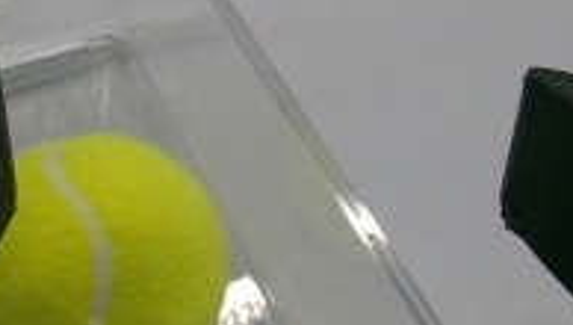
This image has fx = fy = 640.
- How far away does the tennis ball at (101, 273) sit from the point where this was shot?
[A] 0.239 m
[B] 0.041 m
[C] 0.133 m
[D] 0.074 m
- [C]
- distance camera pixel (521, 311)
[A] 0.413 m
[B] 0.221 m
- [B]
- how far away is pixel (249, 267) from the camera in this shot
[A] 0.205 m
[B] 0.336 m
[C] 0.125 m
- [A]
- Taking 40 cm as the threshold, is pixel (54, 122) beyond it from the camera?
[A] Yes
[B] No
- [B]
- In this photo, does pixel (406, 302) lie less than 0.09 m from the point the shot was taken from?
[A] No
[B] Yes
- [A]
